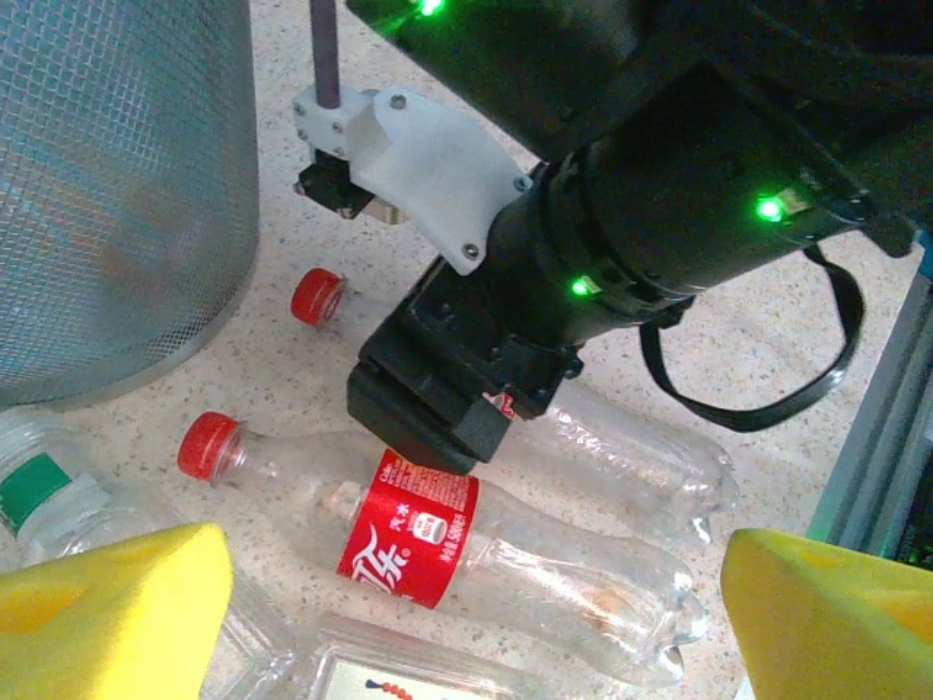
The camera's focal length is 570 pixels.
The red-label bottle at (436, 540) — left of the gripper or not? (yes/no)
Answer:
yes
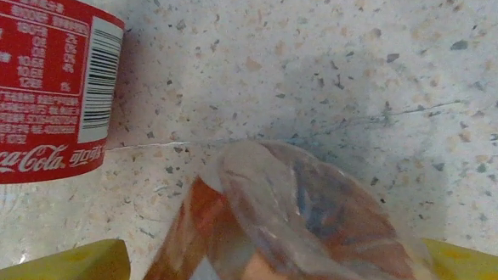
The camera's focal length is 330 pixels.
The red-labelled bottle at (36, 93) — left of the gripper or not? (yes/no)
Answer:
yes
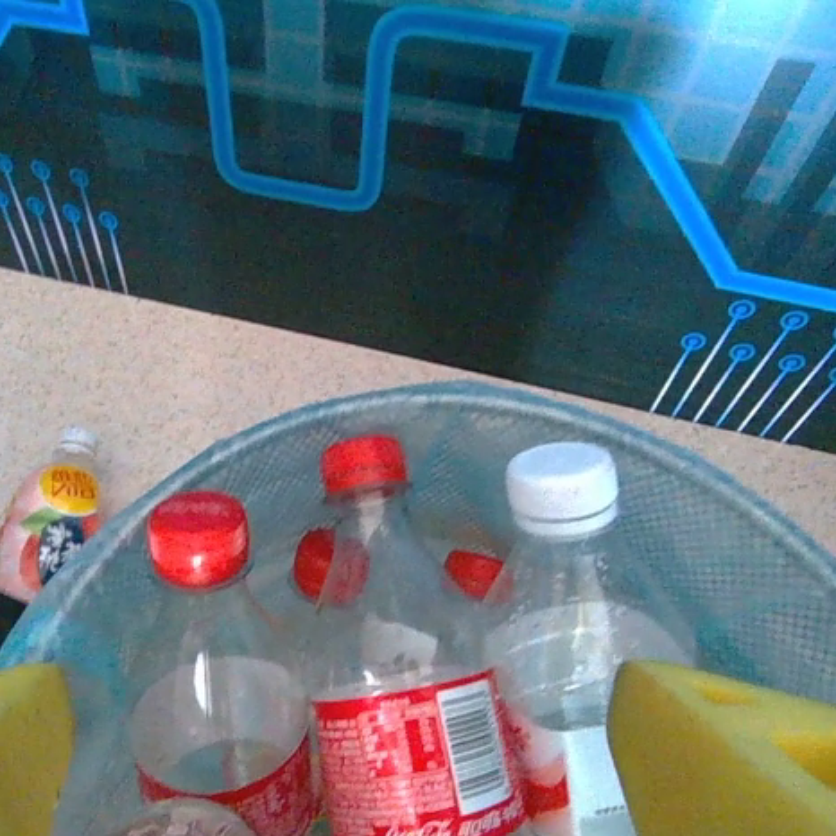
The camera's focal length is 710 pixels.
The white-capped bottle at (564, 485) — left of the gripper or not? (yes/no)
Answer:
no
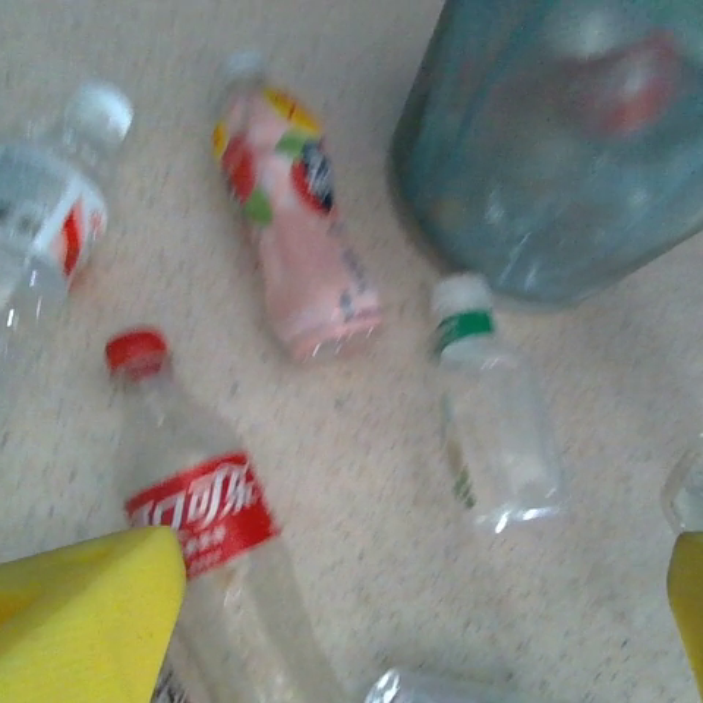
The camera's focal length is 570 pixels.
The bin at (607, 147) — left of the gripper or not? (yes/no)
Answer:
no
